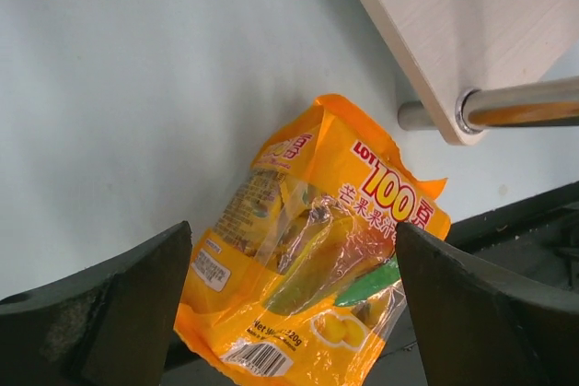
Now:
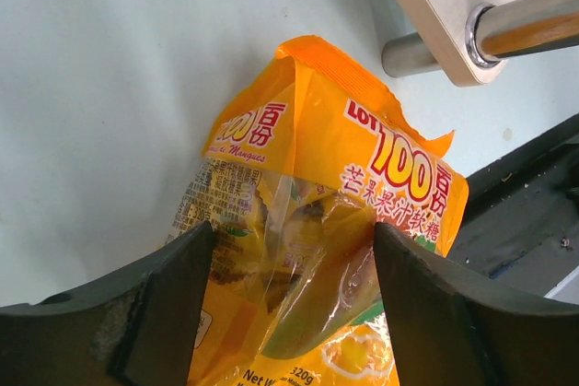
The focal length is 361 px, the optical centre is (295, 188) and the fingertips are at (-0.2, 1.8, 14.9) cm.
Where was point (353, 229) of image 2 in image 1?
[343, 229]
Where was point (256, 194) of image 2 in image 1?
[278, 189]
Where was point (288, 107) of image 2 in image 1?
[314, 137]
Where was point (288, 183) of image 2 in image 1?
[303, 187]
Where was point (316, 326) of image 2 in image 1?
[308, 294]
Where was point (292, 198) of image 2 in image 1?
[304, 199]
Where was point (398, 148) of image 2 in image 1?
[386, 180]
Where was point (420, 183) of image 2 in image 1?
[400, 209]
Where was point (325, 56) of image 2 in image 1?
[346, 109]
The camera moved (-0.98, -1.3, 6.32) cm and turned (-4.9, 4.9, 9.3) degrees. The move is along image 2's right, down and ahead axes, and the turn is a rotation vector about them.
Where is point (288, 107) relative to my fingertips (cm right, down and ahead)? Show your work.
Match in image 1: (314, 137)
Lens distortion: small
With the camera's turn undone = (314, 137) rotated by (4.9, -4.9, -9.3) degrees = (272, 105)
Parallax in x = 272 - 288 = -16 px
Pixels from centre = 272 - 295 = -23 px
Depth = (focal length * move right - pixels from centre * move ahead) / parallax = (361 * (-0.98) - (-23) * 6.32) / (-16) = (-353.78 - (-145.36)) / (-16) = -208.42 / (-16) = 13.0 cm
Right of the camera = (x - centre x) * depth / focal length = (288 - 295) * 13.0 / 361 = -0.3 cm
Down from the camera = (y - centre y) * depth / focal length = (107 - 188) * 13.0 / 361 = -2.9 cm
From the fingertips = (right, down, depth) - fingertips = (-0.3, -2.9, 13.0) - (-0.2, 1.8, 14.9) = (-0.1, -4.7, -1.9) cm
Between the fingers? no
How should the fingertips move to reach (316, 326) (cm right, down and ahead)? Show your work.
Match in image 1: (308, 294)
Lens distortion: small
With the camera's turn undone = (308, 294) rotated by (4.9, -4.9, -9.3) degrees = (291, 260)
Parallax in y = 260 - 326 = -66 px
Pixels from centre = 260 - 188 = 72 px
Depth = (focal length * move down - pixels from centre * move ahead) / parallax = (361 * (-1.3) - 72 * 6.32) / (-66) = (-469.3 - 455.04) / (-66) = -924.34 / (-66) = 14.0 cm
Right of the camera = (x - centre x) * depth / focal length = (316 - 295) * 14.0 / 361 = 0.8 cm
Down from the camera = (y - centre y) * depth / focal length = (326 - 188) * 14.0 / 361 = 5.4 cm
From the fingertips = (right, down, depth) - fingertips = (0.8, 5.4, 14.0) - (-0.2, 1.8, 14.9) = (1.0, 3.6, -0.9) cm
Between the fingers? maybe
